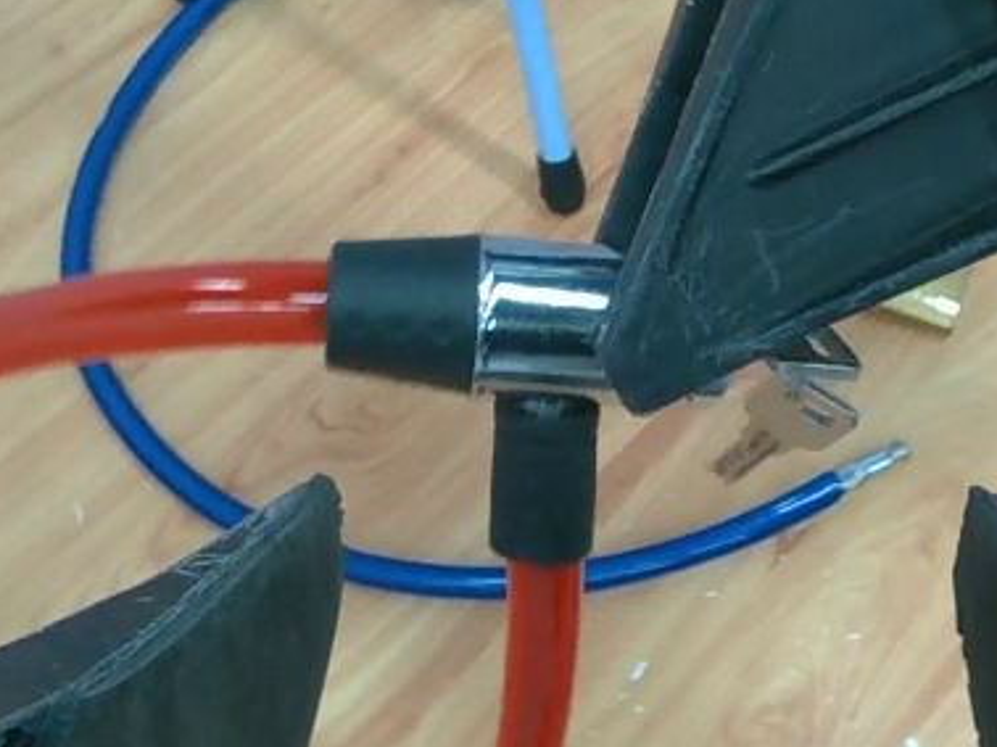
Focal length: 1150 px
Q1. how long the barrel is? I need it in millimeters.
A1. 39 mm

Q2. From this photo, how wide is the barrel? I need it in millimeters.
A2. 22 mm

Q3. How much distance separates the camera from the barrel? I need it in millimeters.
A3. 163 mm

